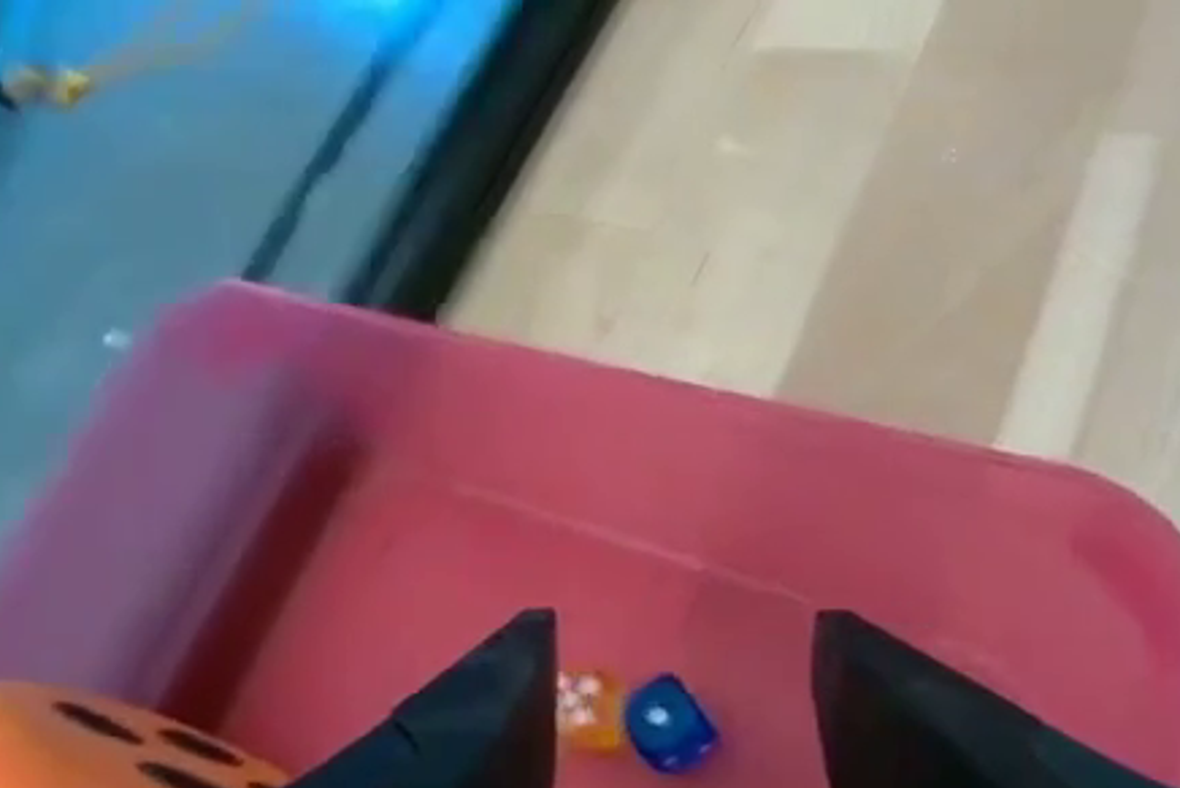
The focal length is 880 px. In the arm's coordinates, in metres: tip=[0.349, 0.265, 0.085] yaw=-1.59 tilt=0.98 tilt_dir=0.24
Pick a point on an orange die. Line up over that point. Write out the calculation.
Orange die: at (6, 746)
Going straight down, the gripper lands at: (772, 774)
Gap right in the image ≈ -0.082 m
Gap up in the image ≈ -0.011 m (measured in the arm's xy plane; from this camera angle, the point appears above the landing spot)
Image right, in the arm's axes = (cos(yaw), sin(yaw)) = (cos(-1.59), sin(-1.59)) = (-0.019, -1.000)
Image up, in the arm's axes = (-sin(yaw), cos(yaw)) = (1.000, -0.019)
Move = gap right × image right + gap up × image up = -0.082 × (-0.019, -1.000) + (-0.011) × (1.000, -0.019) = (-0.009, 0.082) m
New position = tip + move = (0.349, 0.265) + (-0.009, 0.082) = (0.340, 0.347) m
Length of the move = √((-0.009)² + 0.082²) = 0.082 m
Already lined up (within 0.02 m)? 0.082 ≥ 0.02, so no
